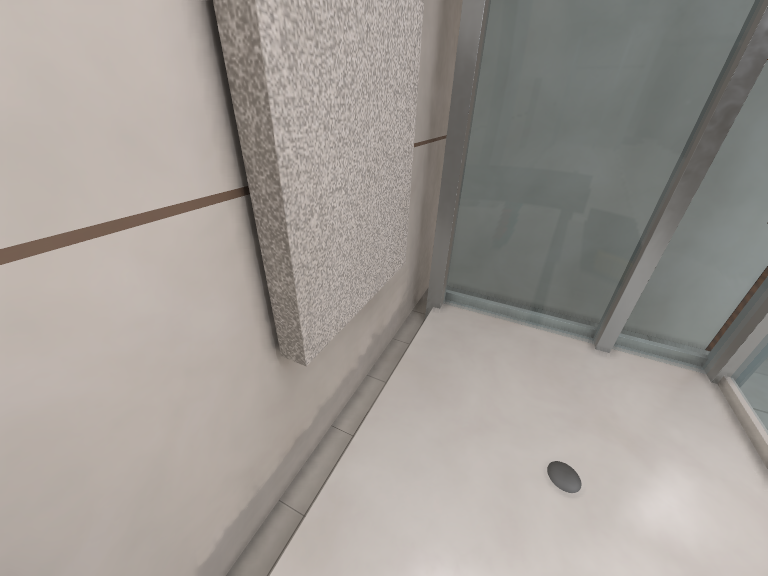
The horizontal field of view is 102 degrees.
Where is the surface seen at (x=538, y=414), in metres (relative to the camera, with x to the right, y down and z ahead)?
(0.577, 0.472, 1.156)

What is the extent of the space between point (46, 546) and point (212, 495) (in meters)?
0.313

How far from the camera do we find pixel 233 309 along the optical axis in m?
0.638

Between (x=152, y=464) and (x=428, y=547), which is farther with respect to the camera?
(x=428, y=547)

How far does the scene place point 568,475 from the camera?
37.85 inches

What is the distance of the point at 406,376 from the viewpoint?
1.298 m

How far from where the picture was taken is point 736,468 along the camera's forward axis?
100.1cm

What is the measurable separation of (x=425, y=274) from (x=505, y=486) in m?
1.288

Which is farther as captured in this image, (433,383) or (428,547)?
(433,383)

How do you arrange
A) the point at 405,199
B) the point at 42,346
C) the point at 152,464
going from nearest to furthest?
the point at 42,346 < the point at 152,464 < the point at 405,199

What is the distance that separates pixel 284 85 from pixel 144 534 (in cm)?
83.6

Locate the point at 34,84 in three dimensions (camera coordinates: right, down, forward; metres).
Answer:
(-0.365, -0.212, 0.323)

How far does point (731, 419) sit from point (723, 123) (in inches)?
41.49

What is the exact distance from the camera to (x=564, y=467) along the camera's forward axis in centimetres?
98.2

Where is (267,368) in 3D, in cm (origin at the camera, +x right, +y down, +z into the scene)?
(-29.5, 20.4, 78.4)

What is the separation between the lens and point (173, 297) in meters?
0.515

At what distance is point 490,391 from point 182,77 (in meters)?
1.291

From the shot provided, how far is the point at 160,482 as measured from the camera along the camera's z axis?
58.0cm

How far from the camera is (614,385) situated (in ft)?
4.225

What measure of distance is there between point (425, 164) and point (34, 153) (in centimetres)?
137.1

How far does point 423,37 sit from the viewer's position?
113.3 centimetres

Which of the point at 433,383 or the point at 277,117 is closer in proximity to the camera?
the point at 277,117

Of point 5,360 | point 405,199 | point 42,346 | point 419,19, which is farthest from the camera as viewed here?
point 405,199
